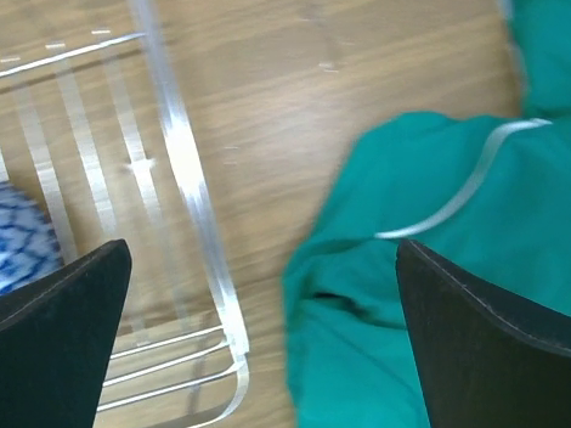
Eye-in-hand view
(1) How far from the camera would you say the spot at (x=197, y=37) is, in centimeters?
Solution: 32.0
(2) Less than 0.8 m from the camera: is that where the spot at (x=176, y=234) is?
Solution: yes
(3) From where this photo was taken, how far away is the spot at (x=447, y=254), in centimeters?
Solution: 29.5
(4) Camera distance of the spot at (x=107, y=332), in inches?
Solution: 5.2
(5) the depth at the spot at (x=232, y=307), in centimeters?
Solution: 33.5
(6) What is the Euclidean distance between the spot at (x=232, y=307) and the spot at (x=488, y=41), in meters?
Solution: 0.256
